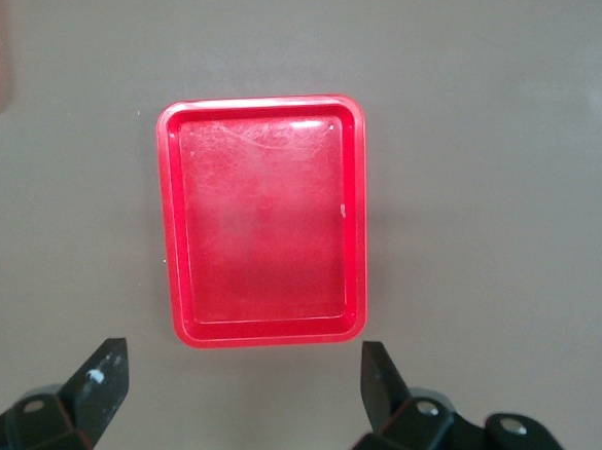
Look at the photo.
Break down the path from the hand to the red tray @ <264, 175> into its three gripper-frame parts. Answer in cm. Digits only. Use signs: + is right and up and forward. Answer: (0.0, 5.6, 39.0)
